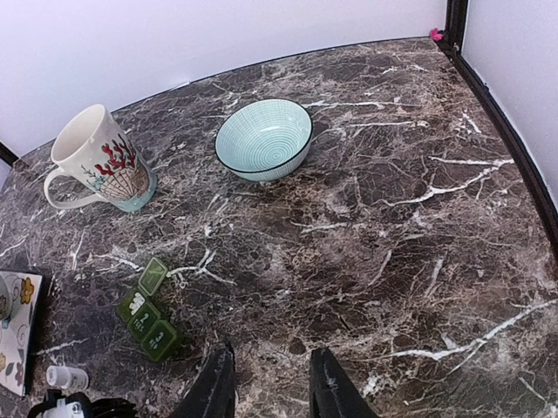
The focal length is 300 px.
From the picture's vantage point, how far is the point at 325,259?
0.966 feet

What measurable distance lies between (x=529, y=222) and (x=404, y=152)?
0.568 feet

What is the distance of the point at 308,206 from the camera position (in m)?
0.33

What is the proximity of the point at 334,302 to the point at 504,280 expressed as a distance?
177 millimetres

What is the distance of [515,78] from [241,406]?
0.56m

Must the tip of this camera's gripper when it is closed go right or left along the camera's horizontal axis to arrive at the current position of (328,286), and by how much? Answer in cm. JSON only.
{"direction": "right", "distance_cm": 5.5}

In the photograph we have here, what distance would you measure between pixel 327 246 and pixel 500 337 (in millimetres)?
202

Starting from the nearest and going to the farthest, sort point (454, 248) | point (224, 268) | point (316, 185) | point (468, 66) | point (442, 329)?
point (442, 329)
point (454, 248)
point (224, 268)
point (316, 185)
point (468, 66)

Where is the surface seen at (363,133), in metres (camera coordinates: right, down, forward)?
(0.117, -0.096, 0.359)

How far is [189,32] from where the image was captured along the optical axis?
467mm

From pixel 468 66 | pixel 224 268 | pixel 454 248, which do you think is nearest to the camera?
pixel 454 248

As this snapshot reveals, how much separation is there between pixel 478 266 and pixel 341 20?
0.46 meters

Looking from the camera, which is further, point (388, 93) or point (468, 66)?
point (468, 66)

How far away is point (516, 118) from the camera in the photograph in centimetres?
33.4

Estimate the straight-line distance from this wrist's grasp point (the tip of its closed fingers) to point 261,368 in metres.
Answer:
0.19

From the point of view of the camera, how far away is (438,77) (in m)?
0.38

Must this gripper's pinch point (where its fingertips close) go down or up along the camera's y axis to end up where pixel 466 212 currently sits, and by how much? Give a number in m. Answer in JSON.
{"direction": "up", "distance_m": 0.048}

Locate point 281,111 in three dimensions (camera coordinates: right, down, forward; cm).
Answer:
(1.3, -11.7, 34.5)

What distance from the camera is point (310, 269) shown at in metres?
0.29

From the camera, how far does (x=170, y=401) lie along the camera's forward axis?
0.26 metres

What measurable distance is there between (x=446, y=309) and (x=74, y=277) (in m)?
0.48

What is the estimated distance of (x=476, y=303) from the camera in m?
0.23

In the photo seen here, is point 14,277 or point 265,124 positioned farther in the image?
point 14,277

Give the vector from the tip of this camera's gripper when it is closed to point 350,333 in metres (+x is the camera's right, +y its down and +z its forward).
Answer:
(0.073, 0.062, 0.158)

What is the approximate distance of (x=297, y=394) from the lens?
0.24 metres

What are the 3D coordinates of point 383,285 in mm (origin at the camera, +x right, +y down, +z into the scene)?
(107, 72, 266)

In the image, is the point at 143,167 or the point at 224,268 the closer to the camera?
the point at 224,268
